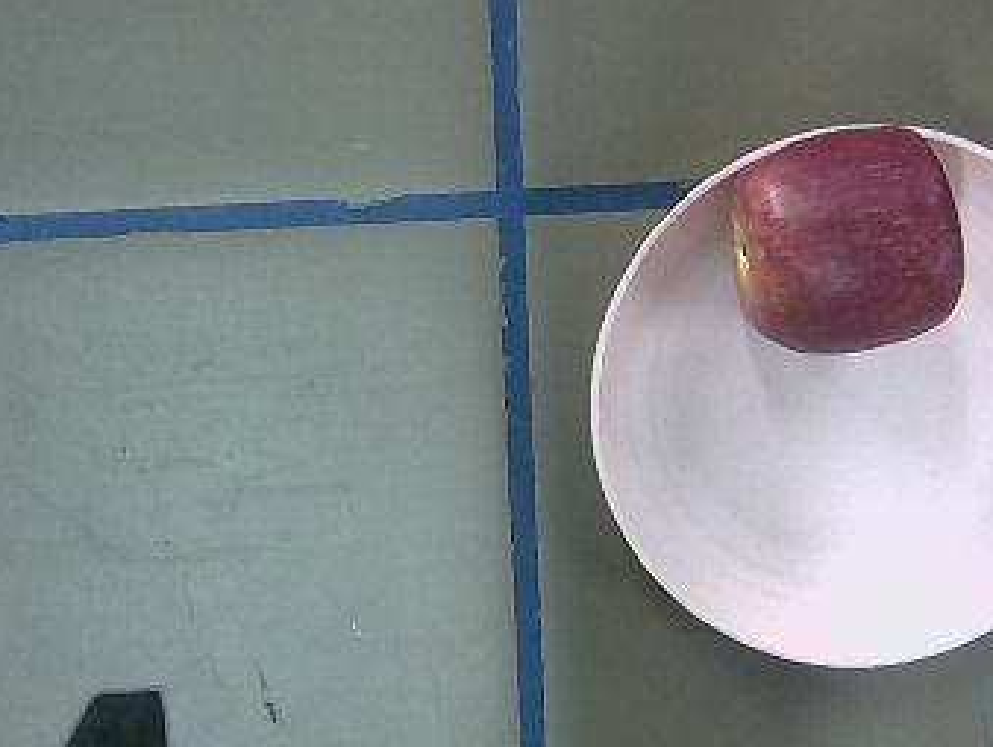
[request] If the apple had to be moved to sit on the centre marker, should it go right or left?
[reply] left
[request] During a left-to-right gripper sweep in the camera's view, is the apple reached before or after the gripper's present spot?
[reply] after
